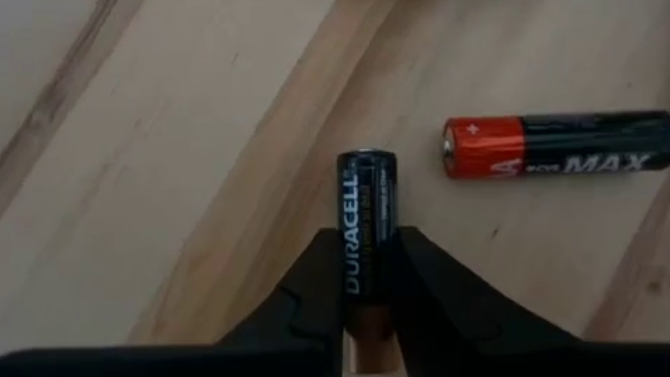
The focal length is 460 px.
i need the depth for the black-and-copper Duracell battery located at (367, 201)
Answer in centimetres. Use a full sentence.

The distance between the lens and the black-and-copper Duracell battery located at (367, 201) is 10.0 centimetres.

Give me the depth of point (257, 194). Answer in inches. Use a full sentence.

From the lens, point (257, 194) is about 4.4 inches away.

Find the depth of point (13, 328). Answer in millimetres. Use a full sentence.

From where the picture was taken, point (13, 328) is about 110 millimetres away.

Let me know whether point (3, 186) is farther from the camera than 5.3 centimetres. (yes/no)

yes

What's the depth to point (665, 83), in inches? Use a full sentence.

In this image, the depth of point (665, 83) is roughly 4.3 inches.

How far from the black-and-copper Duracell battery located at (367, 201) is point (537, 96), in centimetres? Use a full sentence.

The Euclidean distance from point (537, 96) to the black-and-copper Duracell battery located at (367, 201) measures 5.1 centimetres.

